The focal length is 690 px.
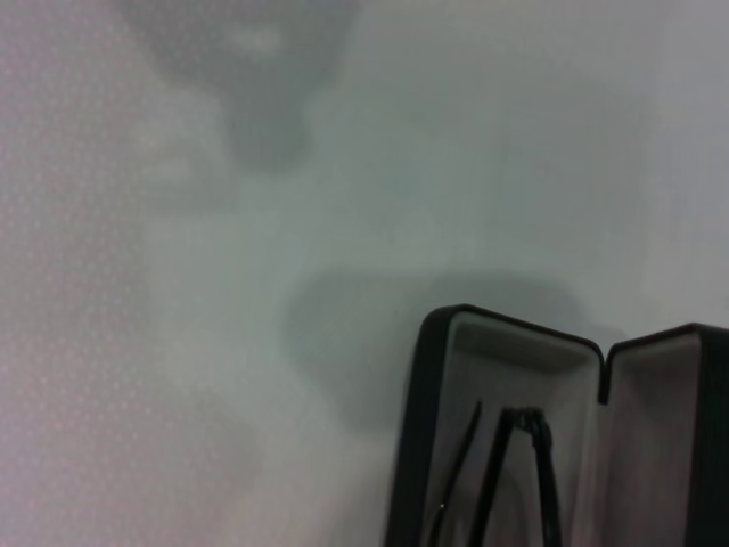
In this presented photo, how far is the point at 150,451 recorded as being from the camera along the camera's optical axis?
0.195 metres

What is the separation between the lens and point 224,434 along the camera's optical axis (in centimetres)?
20.2

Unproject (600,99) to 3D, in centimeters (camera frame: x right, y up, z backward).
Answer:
(9.2, 7.1, -28.1)

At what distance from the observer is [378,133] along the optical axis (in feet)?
0.780

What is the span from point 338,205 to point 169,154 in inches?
2.16

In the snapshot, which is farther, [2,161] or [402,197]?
[402,197]

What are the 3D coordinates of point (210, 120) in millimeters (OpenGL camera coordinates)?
(-50, 47, -212)

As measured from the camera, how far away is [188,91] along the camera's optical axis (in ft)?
0.689

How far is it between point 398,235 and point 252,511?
0.099 m

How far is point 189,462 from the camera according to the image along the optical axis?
7.79 inches

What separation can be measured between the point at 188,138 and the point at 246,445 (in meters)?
0.093

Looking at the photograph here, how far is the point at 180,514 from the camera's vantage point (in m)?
0.196

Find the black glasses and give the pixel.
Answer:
(493, 467)

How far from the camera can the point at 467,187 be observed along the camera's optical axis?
0.250m

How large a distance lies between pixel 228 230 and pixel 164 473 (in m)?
0.072

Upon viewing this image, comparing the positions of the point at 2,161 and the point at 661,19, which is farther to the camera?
the point at 661,19

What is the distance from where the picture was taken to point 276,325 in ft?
0.692

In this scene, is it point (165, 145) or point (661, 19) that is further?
point (661, 19)
